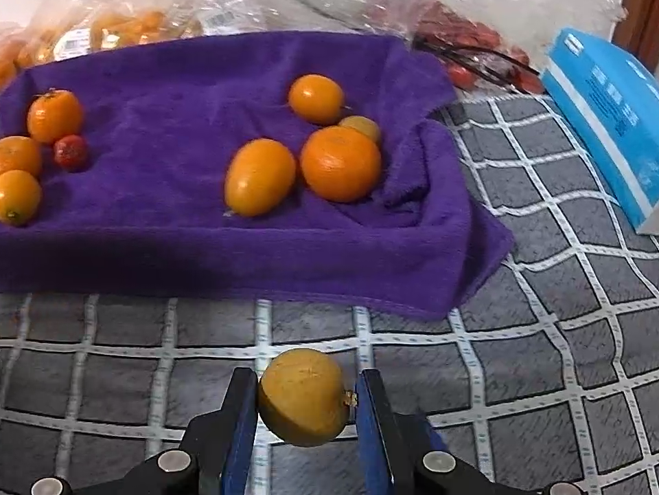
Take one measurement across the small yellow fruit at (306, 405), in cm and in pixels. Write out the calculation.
Actual size ≈ 2.8 cm
Edges: (283, 352), (324, 444)
Size in the image = √((324 - 283)² + (444 - 352)²) = 101 px
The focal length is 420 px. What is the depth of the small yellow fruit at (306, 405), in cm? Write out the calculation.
Depth = focal length · actual size / size in the image = 420 · 2.8 / 101 = 11.6 cm
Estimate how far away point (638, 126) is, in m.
0.184
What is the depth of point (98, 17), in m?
0.326
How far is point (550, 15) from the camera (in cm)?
31.5
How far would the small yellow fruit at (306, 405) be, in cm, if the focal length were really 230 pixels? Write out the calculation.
Depth = focal length · actual size / size in the image = 230 · 2.8 / 101 = 6.4 cm
